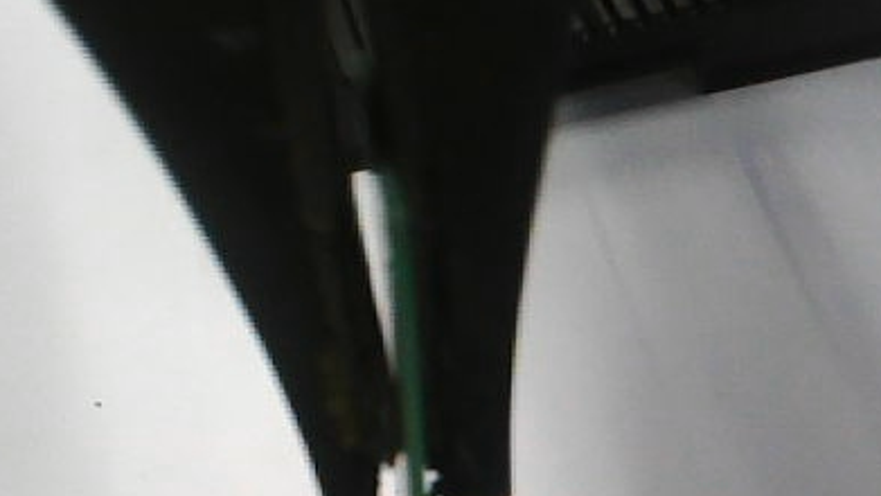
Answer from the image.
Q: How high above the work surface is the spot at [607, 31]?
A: Its height is 3.2 centimetres.
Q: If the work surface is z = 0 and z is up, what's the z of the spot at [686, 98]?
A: It's 0.0 centimetres up.
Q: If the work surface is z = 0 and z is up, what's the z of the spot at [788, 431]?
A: Its height is 0.0 centimetres.
